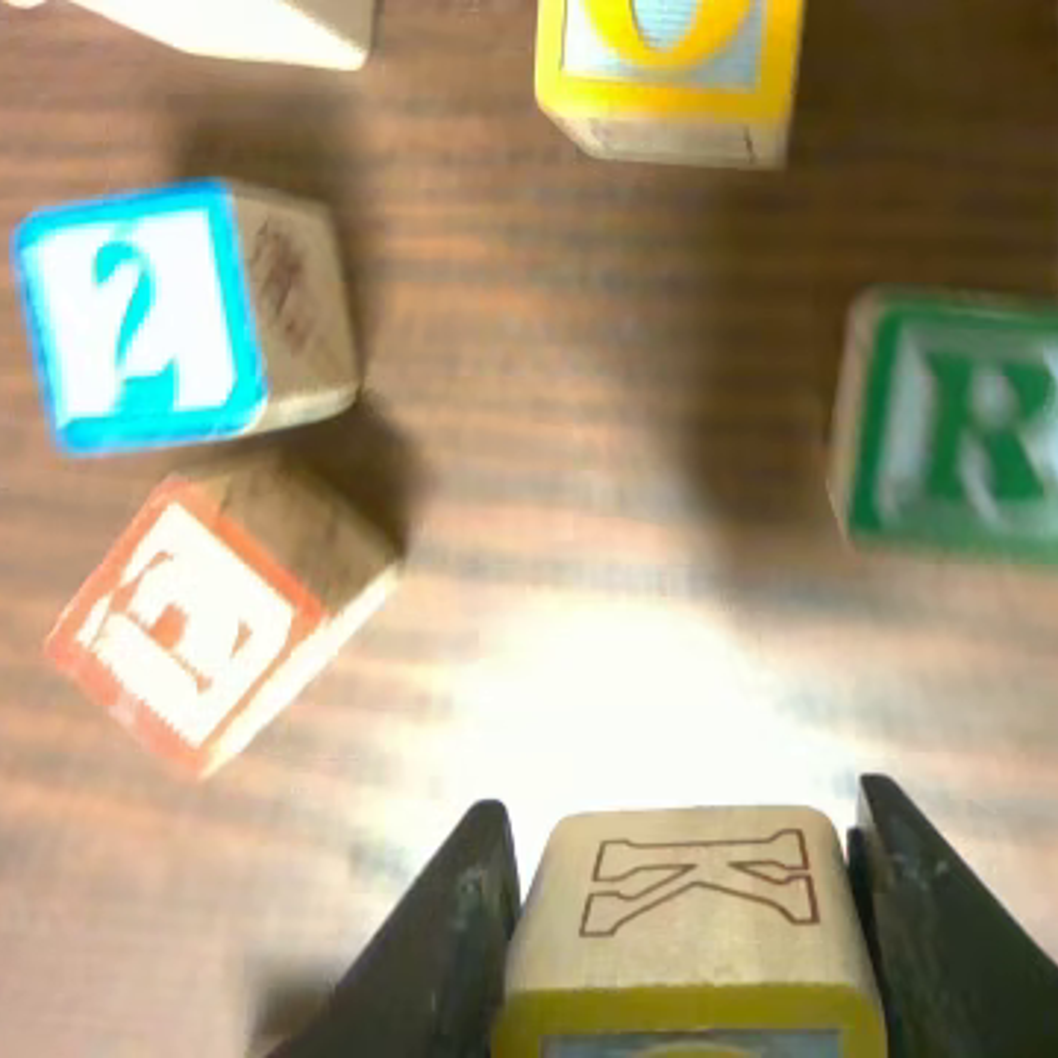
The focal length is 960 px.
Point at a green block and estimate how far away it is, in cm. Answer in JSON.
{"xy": [983, 380], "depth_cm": 11.1}
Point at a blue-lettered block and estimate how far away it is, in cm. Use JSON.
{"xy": [180, 277], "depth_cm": 11.9}
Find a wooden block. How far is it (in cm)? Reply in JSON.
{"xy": [689, 953], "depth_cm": 7.8}
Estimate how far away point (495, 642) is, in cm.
15.7
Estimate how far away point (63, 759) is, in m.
0.17
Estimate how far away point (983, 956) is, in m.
0.06
